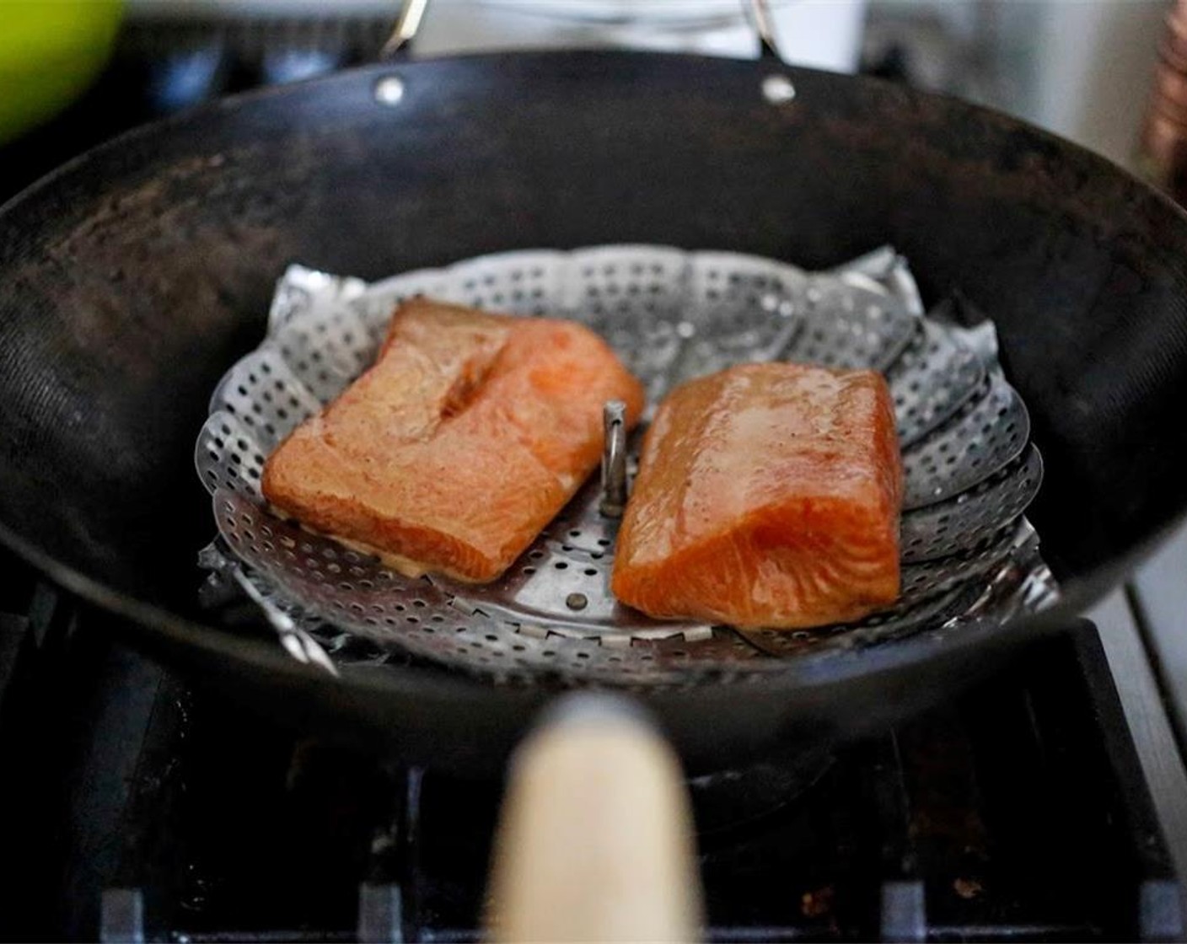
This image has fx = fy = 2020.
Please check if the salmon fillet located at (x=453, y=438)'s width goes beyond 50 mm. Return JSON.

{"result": true}

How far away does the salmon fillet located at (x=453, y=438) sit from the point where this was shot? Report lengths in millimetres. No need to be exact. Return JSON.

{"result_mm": 562}

